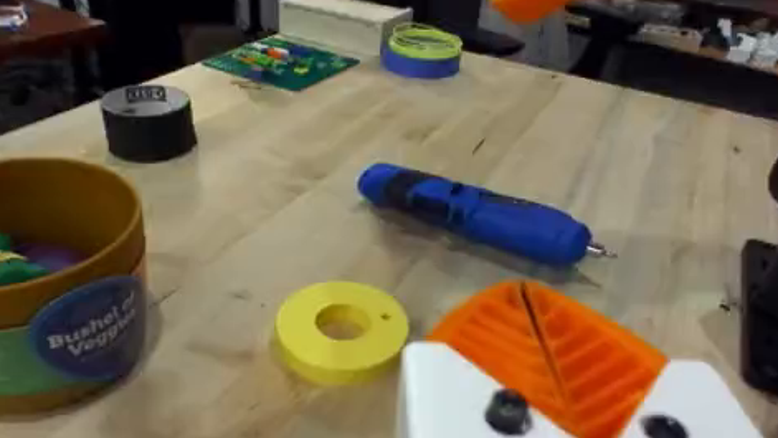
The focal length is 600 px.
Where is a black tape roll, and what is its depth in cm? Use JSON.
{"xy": [149, 123], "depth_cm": 57.0}
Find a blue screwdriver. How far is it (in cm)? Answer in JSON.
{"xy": [476, 214], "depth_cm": 49.5}
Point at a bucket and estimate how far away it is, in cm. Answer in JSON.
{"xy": [9, 323], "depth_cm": 28.5}
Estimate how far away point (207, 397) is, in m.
0.359
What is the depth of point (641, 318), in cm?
45.4
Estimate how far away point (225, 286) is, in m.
0.444
